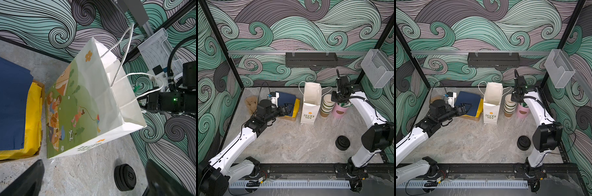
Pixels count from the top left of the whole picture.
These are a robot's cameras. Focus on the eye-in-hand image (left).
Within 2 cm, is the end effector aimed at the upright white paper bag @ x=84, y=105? No
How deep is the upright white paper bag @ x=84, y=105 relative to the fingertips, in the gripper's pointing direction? 0.160 m
